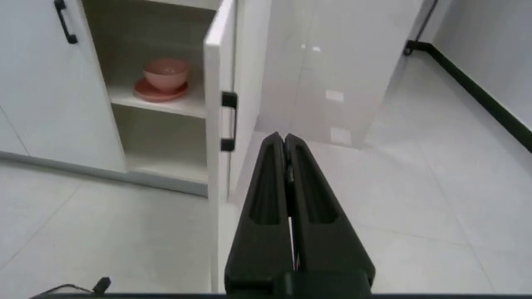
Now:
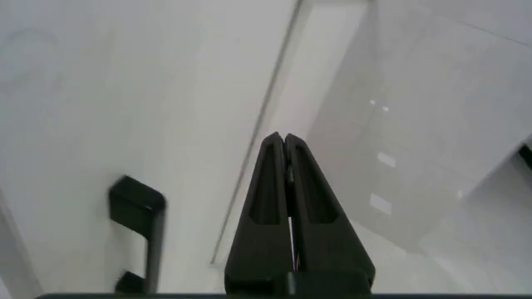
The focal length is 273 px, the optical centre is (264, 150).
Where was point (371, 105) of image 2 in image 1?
[302, 49]
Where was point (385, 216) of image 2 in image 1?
[339, 131]
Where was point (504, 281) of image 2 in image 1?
[428, 147]
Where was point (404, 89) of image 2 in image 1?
[322, 30]
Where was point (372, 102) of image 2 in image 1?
[303, 46]
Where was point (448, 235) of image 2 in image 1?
[387, 130]
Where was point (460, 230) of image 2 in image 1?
[394, 125]
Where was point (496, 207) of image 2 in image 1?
[417, 100]
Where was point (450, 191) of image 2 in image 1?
[376, 96]
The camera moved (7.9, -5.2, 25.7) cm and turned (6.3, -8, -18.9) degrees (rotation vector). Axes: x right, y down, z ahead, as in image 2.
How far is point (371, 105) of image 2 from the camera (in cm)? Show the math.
Match in image 1: (302, 49)
Lens distortion: small
With the camera's turn undone = (302, 49) rotated by (-6.3, 8, 18.9) degrees = (366, 102)
Shift in x = 366 − 371 = -5 px, too small to triangulate
Depth ≈ 94.6 cm
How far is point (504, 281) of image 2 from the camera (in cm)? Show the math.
Match in image 1: (428, 147)
Lens distortion: small
With the camera's turn undone = (428, 147) rotated by (-6.3, 8, 18.9) degrees = (473, 244)
Shift in y = 244 − 281 = -37 px
Pixels from centre = 244 − 150 = 94 px
Depth = (focal length × move down − pixels from centre × move ahead) ÷ shift = (273 × (-5.2) − 94 × 25.7) ÷ (-37) = (-1419.6 − 2415.8) ÷ (-37) = -3835.4 ÷ (-37) = 103.7 cm
